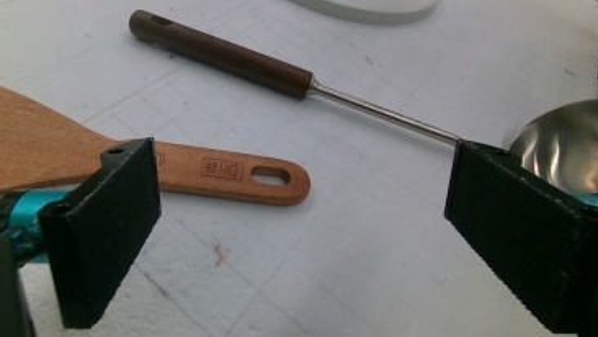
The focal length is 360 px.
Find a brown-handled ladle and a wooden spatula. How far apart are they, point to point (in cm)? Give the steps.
Brown-handled ladle: at (187, 41), depth ≈ 22.7 cm
Wooden spatula: at (2, 144), depth ≈ 16.4 cm
Gap across the image ≈ 9.7 cm
Depth gap = 22.7 − 16.4 = 6.3 cm
Distance = √(gap across the image² + depth gap²) = √(9.7² + 6.3²) = 11.6 cm
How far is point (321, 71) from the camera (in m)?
0.253
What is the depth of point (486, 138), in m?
0.238
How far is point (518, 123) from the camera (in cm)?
25.6
